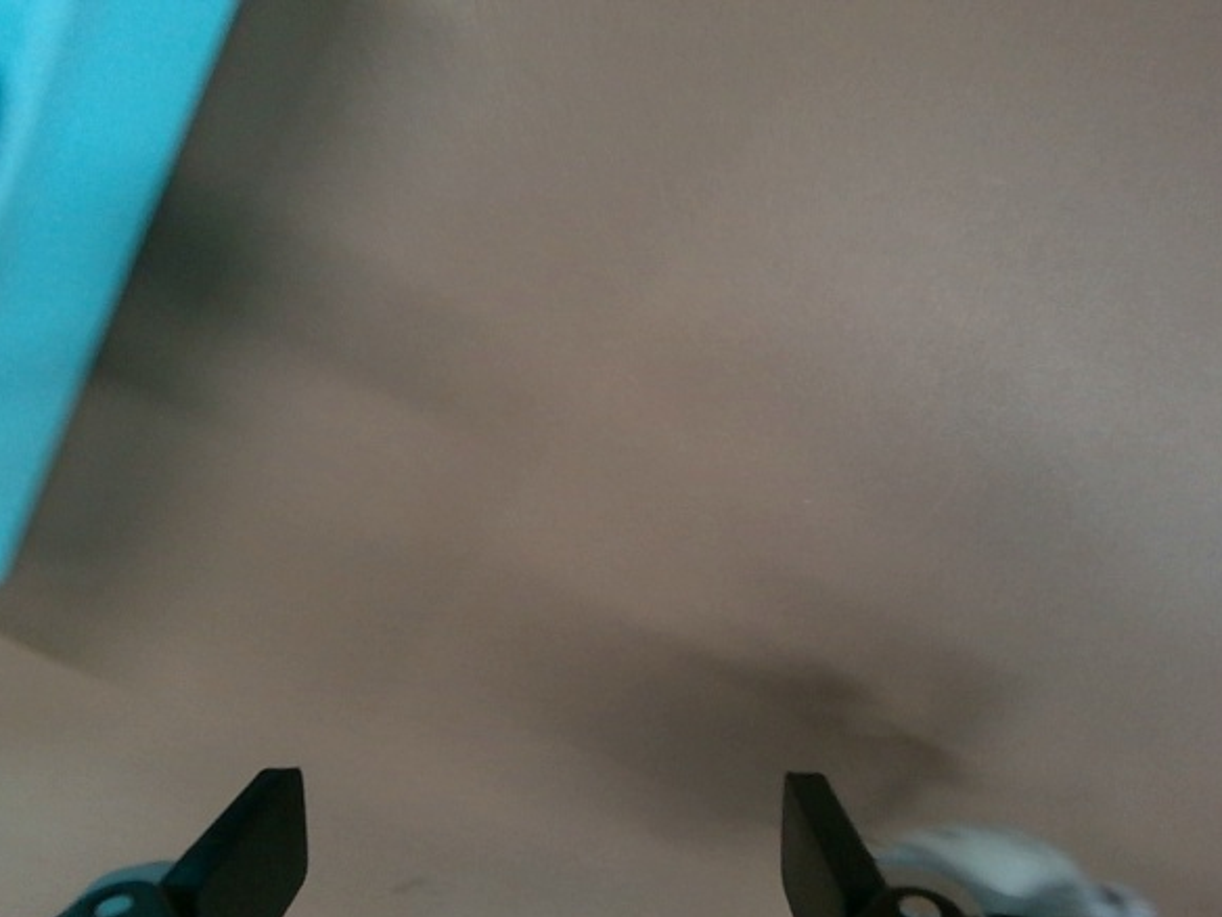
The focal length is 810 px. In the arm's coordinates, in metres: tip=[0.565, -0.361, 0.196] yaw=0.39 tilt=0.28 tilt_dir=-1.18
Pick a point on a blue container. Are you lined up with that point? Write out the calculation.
Blue container: at (55, 103)
Spot straight below the gripper: (569, 493)
Error right in the picture ≈ -0.125 m
Error up in the picture ≈ 0.143 m
Picture right, in the arm's axes = (cos(yaw), sin(yaw)) = (cos(0.39), sin(0.39)) = (0.925, 0.380)
Picture up, in the arm's axes = (-sin(yaw), cos(yaw)) = (-0.380, 0.925)
Move = error right × picture right + error up × picture up = -0.125 × (0.925, 0.380) + 0.143 × (-0.380, 0.925) = (-0.170, 0.085) m
Goal = tip + move = (0.565, -0.361) + (-0.170, 0.085) = (0.395, -0.276) m
Distance to move = √((-0.170)² + 0.085²) = 0.190 m
Lined up (within 0.02 m)? 0.190 ≥ 0.02, so no
